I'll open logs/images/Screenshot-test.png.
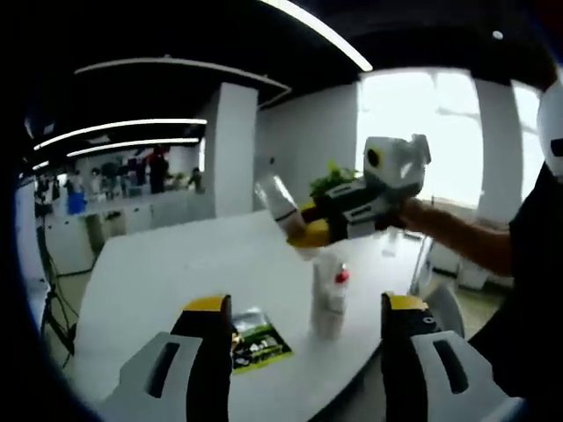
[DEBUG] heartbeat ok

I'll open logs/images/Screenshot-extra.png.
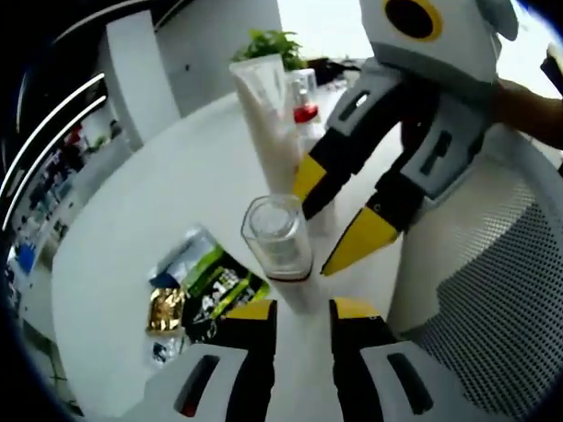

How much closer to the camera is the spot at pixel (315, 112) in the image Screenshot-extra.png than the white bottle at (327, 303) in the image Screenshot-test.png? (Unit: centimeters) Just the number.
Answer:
13.6
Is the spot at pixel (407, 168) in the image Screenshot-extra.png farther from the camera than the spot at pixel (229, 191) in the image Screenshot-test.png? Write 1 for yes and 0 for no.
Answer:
0
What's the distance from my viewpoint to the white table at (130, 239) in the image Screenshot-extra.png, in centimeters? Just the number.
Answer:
30.2
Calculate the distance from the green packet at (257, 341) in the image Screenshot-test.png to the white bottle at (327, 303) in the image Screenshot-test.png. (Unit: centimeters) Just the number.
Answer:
16.2
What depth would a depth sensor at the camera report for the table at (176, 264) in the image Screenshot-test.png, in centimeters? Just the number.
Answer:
55.4
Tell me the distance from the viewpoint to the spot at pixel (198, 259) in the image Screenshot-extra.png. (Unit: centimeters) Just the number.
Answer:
23.2
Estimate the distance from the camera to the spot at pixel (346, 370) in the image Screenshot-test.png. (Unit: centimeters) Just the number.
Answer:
23.7
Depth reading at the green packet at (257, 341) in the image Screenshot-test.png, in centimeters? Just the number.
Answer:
30.2
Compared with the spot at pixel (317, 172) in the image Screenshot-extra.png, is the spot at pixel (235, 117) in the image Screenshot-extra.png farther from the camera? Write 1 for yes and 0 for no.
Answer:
1
